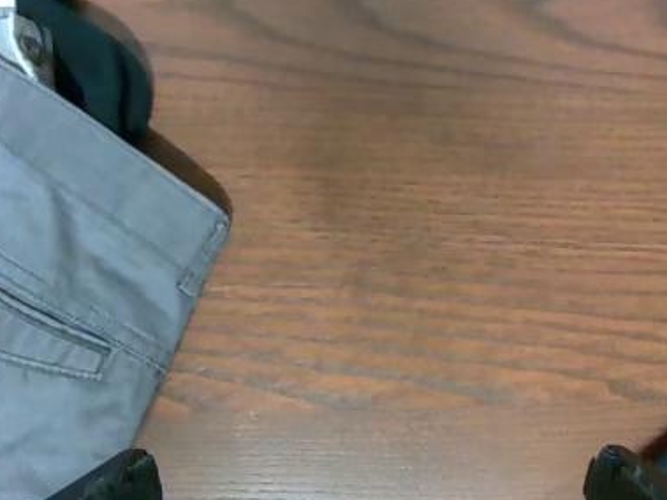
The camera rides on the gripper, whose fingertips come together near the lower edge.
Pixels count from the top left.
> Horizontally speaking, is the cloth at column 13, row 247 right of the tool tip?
no
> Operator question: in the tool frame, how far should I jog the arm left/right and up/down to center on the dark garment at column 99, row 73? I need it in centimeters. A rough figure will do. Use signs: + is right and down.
-15, -4
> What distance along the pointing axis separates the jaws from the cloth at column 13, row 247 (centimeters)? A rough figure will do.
19
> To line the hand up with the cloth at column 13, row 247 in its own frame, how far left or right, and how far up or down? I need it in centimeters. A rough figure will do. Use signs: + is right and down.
-18, 4
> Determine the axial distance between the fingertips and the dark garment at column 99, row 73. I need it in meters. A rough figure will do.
0.26
